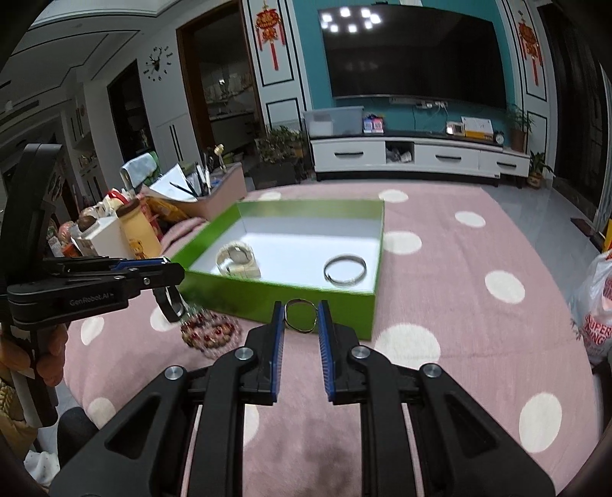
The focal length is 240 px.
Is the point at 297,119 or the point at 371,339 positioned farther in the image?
the point at 297,119

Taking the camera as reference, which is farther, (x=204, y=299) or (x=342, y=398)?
(x=204, y=299)

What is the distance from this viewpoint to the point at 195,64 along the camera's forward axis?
6.417 feet

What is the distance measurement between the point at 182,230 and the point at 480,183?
7.128ft

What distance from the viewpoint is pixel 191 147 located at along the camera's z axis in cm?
243.4

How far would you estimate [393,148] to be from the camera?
5.646ft

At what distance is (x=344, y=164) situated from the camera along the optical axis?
1839mm

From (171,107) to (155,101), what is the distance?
0.333 m

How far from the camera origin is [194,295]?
297 millimetres

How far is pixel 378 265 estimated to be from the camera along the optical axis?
224mm

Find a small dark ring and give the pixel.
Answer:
(301, 316)

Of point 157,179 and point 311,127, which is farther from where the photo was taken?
point 311,127

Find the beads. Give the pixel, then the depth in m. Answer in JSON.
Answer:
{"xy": [210, 333], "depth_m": 0.262}

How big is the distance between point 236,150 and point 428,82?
288.1cm

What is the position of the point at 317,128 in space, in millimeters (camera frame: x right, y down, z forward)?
(121, -975, 1736)

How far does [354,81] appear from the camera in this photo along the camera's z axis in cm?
162.0

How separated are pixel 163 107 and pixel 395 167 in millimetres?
2752

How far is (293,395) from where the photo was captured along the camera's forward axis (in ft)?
0.640

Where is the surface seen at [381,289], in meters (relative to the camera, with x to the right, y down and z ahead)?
(0.103, 0.054, 0.293)
